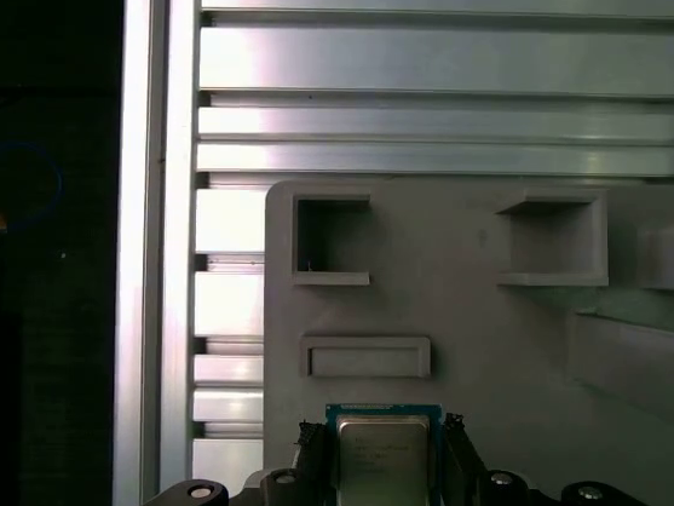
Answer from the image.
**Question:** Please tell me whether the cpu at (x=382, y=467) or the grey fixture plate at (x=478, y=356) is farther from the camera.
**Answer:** grey fixture plate

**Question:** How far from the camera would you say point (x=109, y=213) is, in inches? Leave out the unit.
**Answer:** 43.2

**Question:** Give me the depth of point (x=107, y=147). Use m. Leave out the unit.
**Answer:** 1.103

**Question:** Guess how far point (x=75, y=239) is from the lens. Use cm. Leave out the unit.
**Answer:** 109.9

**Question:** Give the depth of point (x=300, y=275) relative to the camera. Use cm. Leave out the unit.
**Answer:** 18.5

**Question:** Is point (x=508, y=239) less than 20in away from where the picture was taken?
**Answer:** Yes

